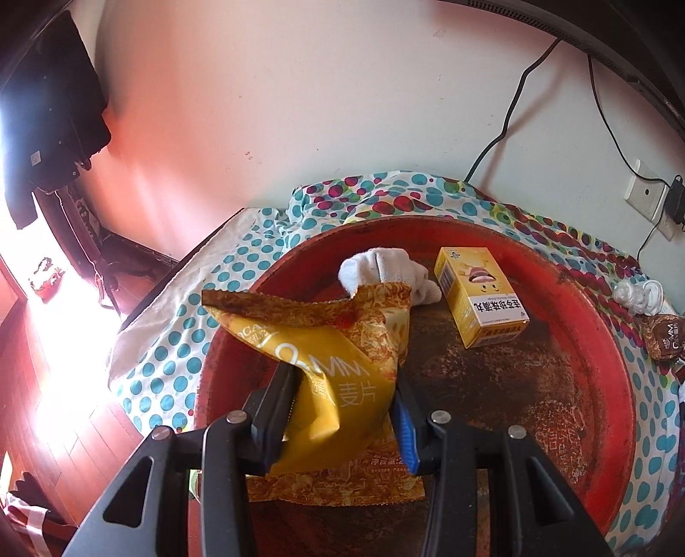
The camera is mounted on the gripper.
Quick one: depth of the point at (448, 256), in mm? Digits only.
205
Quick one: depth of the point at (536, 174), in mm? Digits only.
290
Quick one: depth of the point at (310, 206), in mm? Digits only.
421
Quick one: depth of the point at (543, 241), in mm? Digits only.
287
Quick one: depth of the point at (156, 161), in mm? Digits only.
616
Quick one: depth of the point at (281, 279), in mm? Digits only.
186
